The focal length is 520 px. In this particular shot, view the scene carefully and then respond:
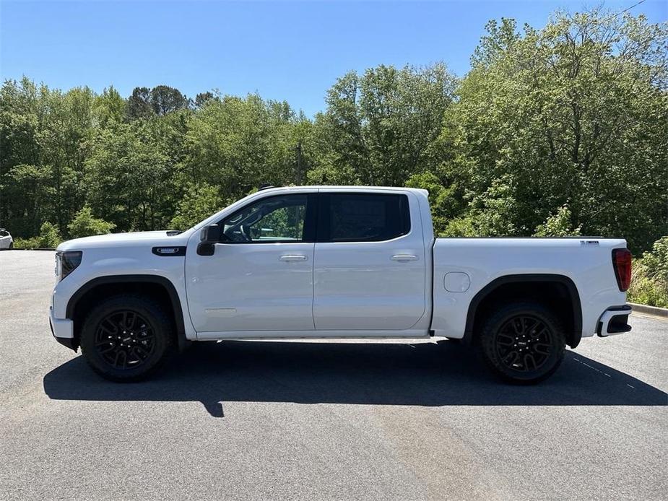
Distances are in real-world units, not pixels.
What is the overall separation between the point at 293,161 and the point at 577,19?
34559 millimetres

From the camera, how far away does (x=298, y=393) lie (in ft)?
16.3

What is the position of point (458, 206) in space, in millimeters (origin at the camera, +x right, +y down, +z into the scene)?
(7128, -2534, 29844)

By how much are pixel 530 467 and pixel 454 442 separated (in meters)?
0.57

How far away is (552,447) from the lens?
3.85 m

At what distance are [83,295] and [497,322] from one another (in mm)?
4087

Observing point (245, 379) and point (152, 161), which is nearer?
point (245, 379)

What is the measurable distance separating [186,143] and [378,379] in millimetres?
51731

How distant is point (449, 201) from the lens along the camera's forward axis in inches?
1130

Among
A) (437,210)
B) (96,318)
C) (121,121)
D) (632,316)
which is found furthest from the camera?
(121,121)

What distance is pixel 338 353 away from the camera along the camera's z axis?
21.1 ft

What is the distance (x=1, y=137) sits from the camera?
46469 millimetres

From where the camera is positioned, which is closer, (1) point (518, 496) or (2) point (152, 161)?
(1) point (518, 496)

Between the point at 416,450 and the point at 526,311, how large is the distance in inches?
81.2

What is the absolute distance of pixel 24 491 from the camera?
123 inches

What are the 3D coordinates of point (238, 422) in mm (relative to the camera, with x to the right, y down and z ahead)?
(-772, 1394, 4234)

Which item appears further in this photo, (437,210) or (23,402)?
(437,210)

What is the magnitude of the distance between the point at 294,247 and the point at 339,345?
7.16ft

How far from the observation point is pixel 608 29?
19500mm

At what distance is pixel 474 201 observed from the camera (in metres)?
22.8

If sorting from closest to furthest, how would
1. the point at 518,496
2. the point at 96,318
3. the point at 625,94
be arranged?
the point at 518,496 → the point at 96,318 → the point at 625,94

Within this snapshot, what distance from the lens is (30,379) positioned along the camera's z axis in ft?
17.4

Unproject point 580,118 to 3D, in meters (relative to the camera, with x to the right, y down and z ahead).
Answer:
(9.04, -4.82, 19.14)
